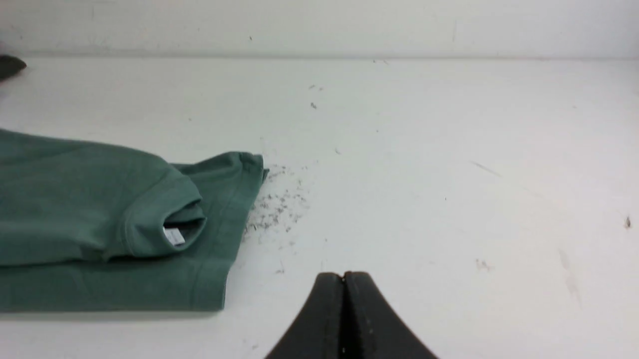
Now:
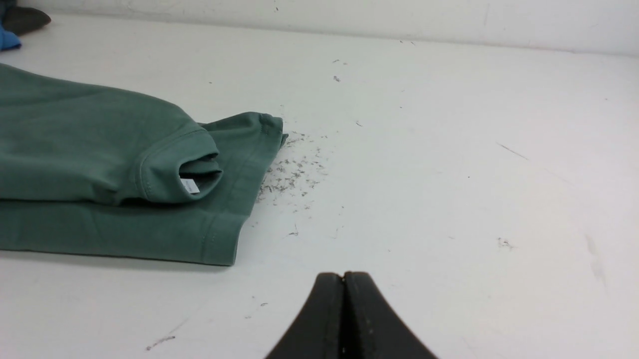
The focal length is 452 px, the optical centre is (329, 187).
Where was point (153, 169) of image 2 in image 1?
[137, 227]
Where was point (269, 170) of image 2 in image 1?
[253, 208]
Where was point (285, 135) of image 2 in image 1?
[266, 170]
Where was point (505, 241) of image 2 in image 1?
[483, 262]
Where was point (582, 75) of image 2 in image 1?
[550, 82]
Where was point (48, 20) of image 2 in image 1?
[23, 65]
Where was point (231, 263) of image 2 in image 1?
[221, 308]
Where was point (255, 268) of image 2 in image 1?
[245, 312]
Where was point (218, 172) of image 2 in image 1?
[202, 219]
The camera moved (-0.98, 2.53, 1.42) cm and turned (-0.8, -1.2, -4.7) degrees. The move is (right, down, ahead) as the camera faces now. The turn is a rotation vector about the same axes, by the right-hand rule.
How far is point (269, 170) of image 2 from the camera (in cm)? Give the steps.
Same point in image 1: (253, 208)
Lens distortion: small
With the camera's turn undone = (253, 208) rotated by (0.8, 1.2, 4.7) degrees = (262, 196)
Parallax in y = 196 - 170 = 26 px
Pixels from centre = 196 - 187 = 9 px
Depth = (focal length * move down - pixels from centre * move ahead) / parallax = (452 * 2.53 - 9 * 1.42) / 26 = (1143.56 - 12.78) / 26 = 1130.78 / 26 = 43.5 cm
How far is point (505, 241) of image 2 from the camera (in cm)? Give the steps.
Same point in image 1: (483, 262)
Lens distortion: small
With the camera's turn undone = (483, 262) rotated by (0.8, 1.2, 4.7) degrees = (487, 269)
Parallax in y = 269 - 241 = 28 px
Pixels from centre = 269 - 187 = 82 px
Depth = (focal length * move down - pixels from centre * move ahead) / parallax = (452 * 2.53 - 82 * 1.42) / 28 = (1143.56 - 116.44) / 28 = 1027.12 / 28 = 36.7 cm
